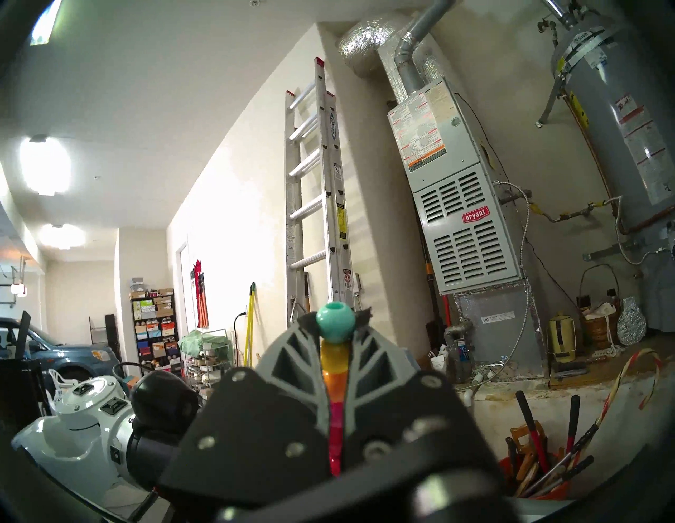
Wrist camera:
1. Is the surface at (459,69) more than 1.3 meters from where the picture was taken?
yep
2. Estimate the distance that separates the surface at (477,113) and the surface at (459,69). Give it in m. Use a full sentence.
Taking depth into account, the surface at (477,113) and the surface at (459,69) are 0.43 meters apart.
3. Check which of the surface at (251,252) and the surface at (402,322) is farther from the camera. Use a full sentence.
Of the surface at (251,252) and the surface at (402,322), the camera is farther from the surface at (251,252).
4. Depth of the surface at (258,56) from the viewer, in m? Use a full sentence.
From the viewpoint of this photo, the surface at (258,56) is 1.91 meters away.
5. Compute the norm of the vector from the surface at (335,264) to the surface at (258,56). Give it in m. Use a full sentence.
The real-world distance between the surface at (335,264) and the surface at (258,56) is approximately 1.95 meters.
